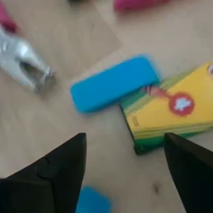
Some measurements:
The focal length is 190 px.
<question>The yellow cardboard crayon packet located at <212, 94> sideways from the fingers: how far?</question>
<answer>5.7 centimeters to the right</answer>
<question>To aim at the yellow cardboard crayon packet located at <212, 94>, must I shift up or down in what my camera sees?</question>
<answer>up</answer>
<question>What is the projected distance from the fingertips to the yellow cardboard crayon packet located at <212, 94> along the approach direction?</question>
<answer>2.1 centimeters</answer>
